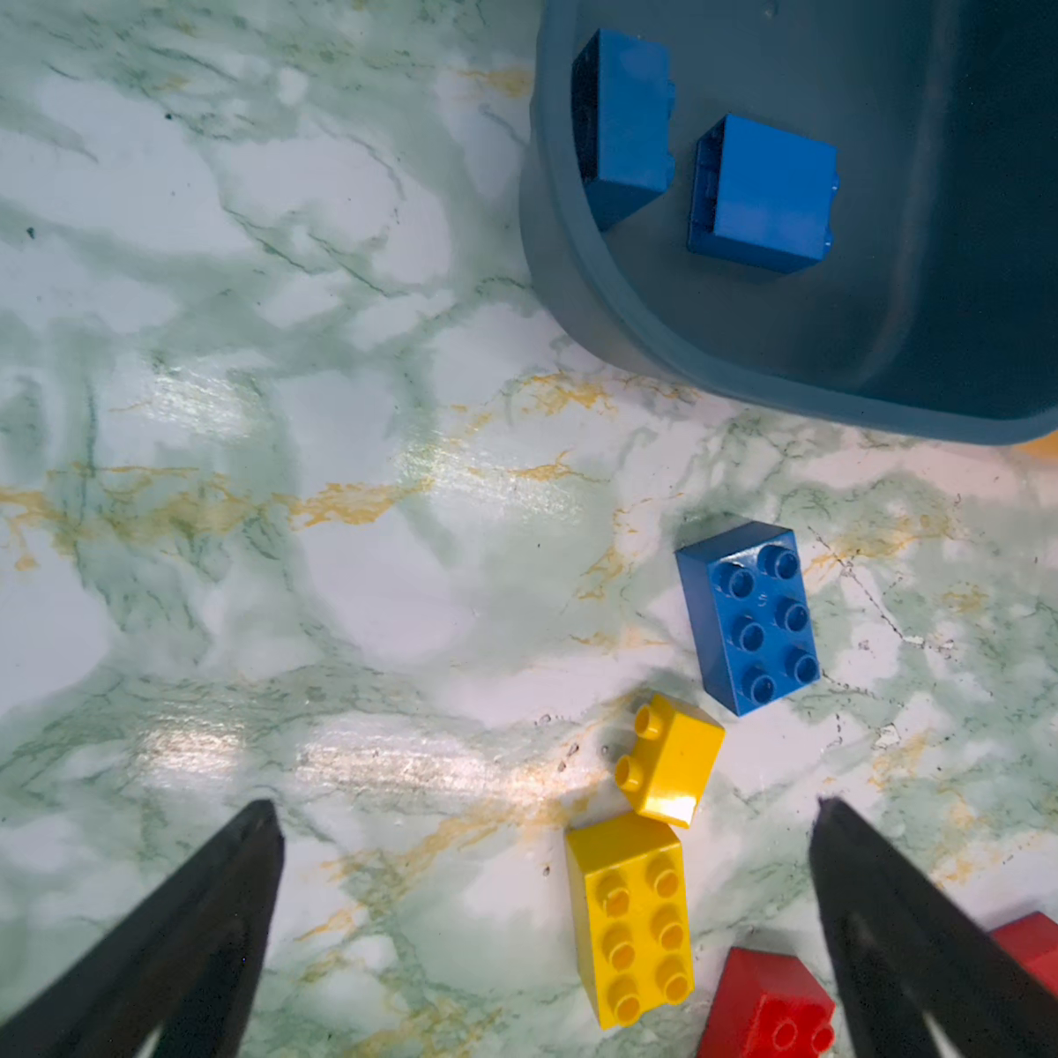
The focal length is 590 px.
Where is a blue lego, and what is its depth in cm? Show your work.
Location: (744, 589)
Opposite edges: (693, 630), (807, 605)
Span in the image = sqrt((807 - 693)^2 + (630 - 605)^2) = 117 px
Real span ≈ 3.5 cm
Depth = focal length * real span / span in the image = 590 * 3.5 / 117 = 17.6 cm
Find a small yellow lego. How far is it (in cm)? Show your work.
Location: (621, 853)
Opposite edges: (576, 926), (686, 914)
Span in the image = sqrt((686 - 576)^2 + (926 - 914)^2) = 111 px
Real span ≈ 3.4 cm
Depth = focal length * real span / span in the image = 590 * 3.4 / 111 = 18.1 cm
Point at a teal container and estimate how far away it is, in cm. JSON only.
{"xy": [996, 115], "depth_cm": 18.9}
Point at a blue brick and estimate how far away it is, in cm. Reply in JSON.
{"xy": [621, 71], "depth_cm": 14.2}
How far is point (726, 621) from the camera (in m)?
0.181
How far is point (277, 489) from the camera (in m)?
0.159
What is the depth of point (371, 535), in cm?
16.7
